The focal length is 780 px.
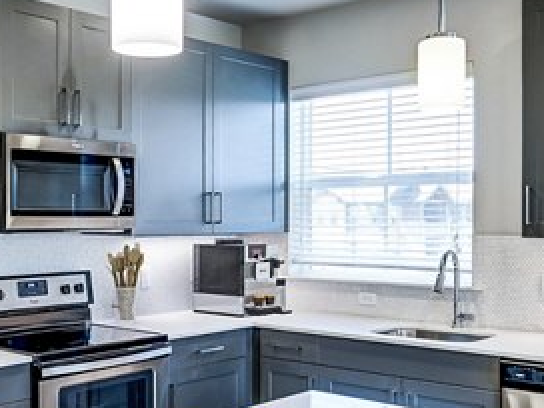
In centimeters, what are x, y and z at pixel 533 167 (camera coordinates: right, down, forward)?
(114, -16, 360)

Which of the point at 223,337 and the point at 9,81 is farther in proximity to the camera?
the point at 223,337

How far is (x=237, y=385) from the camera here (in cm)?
402

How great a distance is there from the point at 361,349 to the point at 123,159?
56.7 inches

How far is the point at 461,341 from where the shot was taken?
385cm

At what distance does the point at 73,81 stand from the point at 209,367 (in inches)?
60.1

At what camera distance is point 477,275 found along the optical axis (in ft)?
13.3

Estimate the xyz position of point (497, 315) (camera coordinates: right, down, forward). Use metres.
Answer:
(1.10, 0.55, 3.97)

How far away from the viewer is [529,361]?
3273 millimetres

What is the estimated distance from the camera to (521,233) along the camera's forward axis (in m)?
3.89

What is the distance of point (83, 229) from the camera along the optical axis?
3.47 m

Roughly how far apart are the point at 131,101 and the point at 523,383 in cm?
216

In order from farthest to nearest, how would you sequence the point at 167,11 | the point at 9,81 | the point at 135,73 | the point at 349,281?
the point at 349,281 > the point at 135,73 > the point at 9,81 > the point at 167,11

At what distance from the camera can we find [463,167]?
413cm

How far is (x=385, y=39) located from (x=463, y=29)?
1.47 feet

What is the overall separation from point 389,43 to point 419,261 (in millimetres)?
1190

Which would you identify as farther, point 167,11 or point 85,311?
point 85,311

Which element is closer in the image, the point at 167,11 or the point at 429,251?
the point at 167,11

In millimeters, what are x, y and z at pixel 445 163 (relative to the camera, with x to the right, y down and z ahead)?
(888, -211, 4190)

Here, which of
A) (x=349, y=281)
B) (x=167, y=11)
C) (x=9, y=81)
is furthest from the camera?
(x=349, y=281)

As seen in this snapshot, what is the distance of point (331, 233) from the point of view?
4682 millimetres

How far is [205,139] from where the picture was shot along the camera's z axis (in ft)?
13.8

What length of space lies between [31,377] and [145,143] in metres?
1.39
